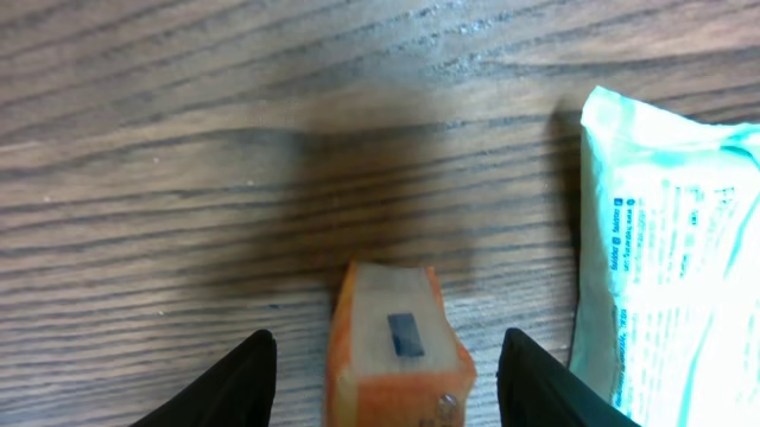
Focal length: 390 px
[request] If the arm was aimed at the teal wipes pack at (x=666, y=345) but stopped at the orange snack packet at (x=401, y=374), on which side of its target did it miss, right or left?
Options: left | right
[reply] left
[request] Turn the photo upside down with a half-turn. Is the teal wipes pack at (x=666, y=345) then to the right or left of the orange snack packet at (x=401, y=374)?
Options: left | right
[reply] left
